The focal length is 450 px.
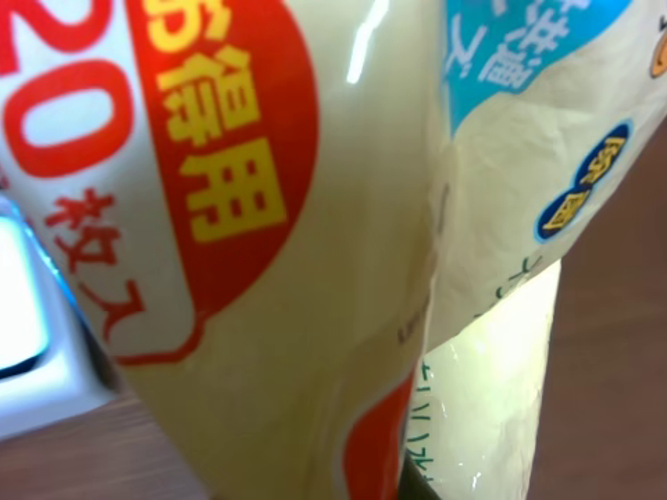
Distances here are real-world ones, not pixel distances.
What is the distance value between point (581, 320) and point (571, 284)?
2.8 centimetres

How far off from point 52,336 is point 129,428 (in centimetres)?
8.4

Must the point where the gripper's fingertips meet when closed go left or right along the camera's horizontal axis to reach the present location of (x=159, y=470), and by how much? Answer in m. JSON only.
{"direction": "left", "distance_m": 0.104}

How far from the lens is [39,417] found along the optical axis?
0.26 metres

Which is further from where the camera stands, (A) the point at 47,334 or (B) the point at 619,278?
(B) the point at 619,278

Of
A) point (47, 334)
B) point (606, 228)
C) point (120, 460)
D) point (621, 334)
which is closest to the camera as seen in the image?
point (47, 334)

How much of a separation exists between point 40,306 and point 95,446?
0.330 feet

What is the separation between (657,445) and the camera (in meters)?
0.32

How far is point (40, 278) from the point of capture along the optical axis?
225 millimetres

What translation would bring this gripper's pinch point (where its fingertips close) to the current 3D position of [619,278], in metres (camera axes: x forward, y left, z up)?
(0.258, -0.224, 0.012)

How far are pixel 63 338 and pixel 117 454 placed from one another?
0.09m

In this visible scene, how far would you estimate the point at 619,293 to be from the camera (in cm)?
34.8

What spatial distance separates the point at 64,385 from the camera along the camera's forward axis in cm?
23.2

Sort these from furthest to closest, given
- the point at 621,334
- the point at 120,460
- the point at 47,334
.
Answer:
1. the point at 621,334
2. the point at 120,460
3. the point at 47,334

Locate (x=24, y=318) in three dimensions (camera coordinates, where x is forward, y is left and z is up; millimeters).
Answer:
(221, 154, -34)

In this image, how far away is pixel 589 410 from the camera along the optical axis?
0.32 meters

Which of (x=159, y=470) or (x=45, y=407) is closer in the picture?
(x=45, y=407)

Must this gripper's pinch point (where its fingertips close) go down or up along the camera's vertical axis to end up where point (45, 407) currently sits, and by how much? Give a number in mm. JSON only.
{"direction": "down", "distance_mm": 52}

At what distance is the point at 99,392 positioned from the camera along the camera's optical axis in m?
0.27

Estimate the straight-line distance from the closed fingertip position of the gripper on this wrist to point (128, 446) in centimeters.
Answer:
23.1

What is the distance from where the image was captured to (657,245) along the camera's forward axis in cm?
36.7

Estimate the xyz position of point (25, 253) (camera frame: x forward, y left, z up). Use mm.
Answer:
(223, 155, -2)

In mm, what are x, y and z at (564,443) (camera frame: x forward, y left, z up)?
(307, -157, -132)

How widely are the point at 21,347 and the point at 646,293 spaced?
1.380ft

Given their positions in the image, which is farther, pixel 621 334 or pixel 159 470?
pixel 621 334

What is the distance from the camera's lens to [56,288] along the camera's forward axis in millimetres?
230

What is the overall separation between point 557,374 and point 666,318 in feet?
0.35
